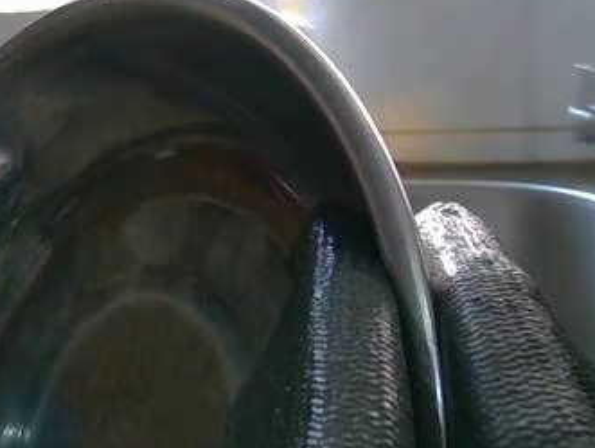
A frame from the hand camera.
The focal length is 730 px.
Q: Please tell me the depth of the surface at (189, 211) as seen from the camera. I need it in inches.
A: about 6.2 inches
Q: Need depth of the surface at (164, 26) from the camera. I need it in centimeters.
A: about 12.8 centimeters
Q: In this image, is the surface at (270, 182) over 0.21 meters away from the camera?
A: no
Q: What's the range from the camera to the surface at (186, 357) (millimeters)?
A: about 154 millimeters
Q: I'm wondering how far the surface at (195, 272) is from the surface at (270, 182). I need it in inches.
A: about 1.1 inches
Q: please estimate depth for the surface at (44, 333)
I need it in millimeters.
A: about 177 millimeters
